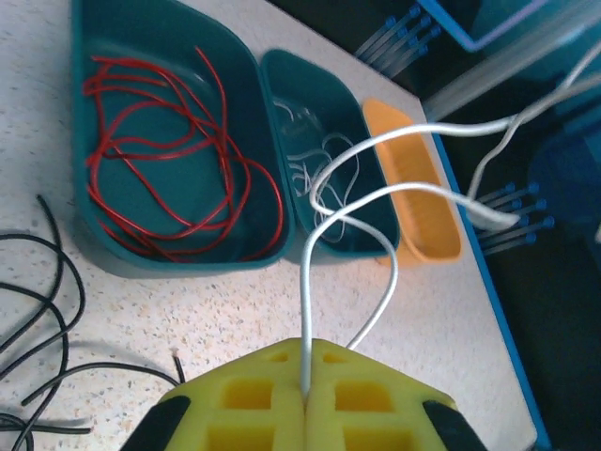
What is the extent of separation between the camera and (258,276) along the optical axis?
0.348m

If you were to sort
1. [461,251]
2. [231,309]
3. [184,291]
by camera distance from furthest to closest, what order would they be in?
[461,251], [231,309], [184,291]

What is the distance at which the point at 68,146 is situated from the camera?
275mm

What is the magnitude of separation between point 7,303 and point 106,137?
131mm

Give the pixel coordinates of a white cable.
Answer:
(305, 301)

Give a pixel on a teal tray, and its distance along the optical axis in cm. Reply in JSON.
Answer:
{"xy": [141, 56], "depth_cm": 34.1}

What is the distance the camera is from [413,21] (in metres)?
0.650

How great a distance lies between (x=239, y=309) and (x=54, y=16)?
0.296 m

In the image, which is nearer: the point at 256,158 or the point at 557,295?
the point at 256,158

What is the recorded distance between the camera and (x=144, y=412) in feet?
0.793

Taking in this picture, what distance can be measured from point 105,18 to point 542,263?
2.524 ft

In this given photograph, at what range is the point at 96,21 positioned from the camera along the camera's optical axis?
29.5cm

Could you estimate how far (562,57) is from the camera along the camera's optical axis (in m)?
0.698

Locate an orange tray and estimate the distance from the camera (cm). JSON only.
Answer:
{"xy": [426, 221], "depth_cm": 56.7}

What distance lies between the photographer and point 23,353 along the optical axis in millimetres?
212

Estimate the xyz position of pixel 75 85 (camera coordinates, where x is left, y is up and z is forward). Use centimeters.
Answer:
(14.0, 8.6, 22.5)

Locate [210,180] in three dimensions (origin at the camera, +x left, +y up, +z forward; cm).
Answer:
(8.5, 4.2, 34.7)

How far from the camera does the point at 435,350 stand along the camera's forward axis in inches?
19.62

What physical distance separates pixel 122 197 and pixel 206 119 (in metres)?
0.131

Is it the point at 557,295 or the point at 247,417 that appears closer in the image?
the point at 247,417
